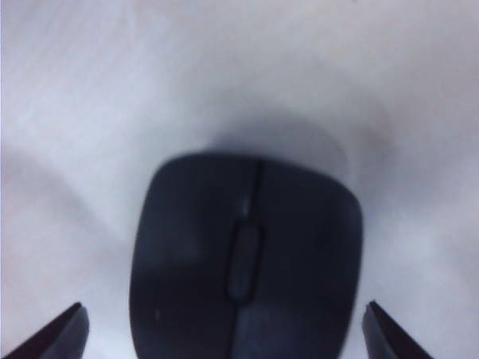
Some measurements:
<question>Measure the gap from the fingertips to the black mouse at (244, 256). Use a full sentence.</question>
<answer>The distance separating the black mouse at (244, 256) from the fingertips is 1.6 cm.</answer>
